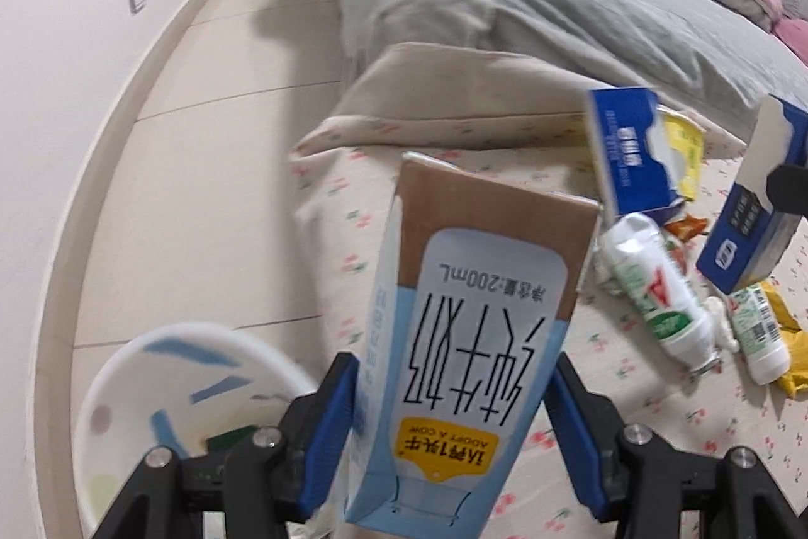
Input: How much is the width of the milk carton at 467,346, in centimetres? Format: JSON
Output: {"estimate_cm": 4.7}
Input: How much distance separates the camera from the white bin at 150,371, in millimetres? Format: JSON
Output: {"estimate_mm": 191}
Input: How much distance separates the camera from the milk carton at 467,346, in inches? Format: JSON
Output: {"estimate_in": 3.5}
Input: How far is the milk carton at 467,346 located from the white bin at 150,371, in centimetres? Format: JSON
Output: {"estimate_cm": 23.1}
